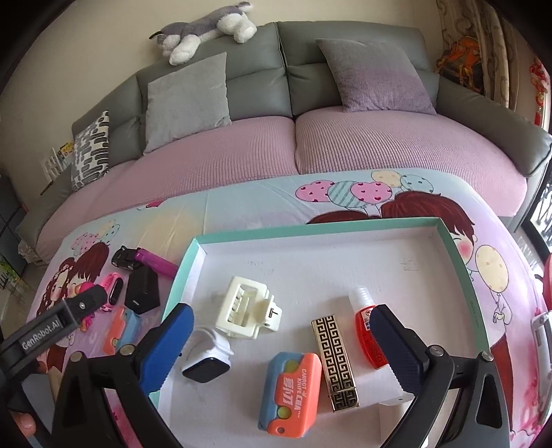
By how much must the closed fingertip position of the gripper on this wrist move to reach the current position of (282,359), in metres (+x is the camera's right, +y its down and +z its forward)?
(0.001, 0.052, 0.015)

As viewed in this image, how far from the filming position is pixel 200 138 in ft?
2.084

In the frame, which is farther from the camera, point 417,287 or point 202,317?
point 202,317

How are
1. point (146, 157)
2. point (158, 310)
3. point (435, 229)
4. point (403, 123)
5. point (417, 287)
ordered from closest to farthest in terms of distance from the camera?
1. point (417, 287)
2. point (435, 229)
3. point (158, 310)
4. point (403, 123)
5. point (146, 157)

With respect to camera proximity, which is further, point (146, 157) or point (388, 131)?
point (146, 157)

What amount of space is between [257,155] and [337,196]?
25.7 cm

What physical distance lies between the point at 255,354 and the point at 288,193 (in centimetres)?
23.0

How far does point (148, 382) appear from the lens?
5.7 centimetres

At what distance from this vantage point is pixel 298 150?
0.506 m

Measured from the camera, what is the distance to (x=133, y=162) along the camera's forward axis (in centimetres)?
85.9

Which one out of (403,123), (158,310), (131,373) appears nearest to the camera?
(131,373)

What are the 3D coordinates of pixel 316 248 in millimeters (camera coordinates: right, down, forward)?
(40, 5, 231)

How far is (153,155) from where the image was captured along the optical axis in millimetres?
655

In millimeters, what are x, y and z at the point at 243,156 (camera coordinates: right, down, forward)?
(-87, -207, 471)

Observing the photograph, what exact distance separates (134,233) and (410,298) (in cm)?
43.4

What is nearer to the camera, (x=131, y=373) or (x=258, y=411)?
(x=131, y=373)

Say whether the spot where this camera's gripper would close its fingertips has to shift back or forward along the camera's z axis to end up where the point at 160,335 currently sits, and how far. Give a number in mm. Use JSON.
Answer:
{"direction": "back", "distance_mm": 53}

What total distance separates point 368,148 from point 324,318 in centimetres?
38.9

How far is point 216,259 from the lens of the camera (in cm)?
24.9

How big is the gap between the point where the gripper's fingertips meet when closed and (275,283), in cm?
8.4

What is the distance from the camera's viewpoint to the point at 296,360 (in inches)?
5.56

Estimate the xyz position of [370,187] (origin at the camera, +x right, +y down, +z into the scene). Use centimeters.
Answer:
(13.6, -8.4, 29.2)

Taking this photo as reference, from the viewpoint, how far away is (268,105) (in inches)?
29.29

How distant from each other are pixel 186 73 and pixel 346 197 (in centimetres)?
87.2

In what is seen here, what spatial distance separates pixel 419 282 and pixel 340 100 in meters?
0.790

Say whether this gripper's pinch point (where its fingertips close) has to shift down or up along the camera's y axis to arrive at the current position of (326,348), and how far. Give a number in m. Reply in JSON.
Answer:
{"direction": "down", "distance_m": 0.045}

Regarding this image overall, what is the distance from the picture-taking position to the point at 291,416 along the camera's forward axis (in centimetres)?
11.2
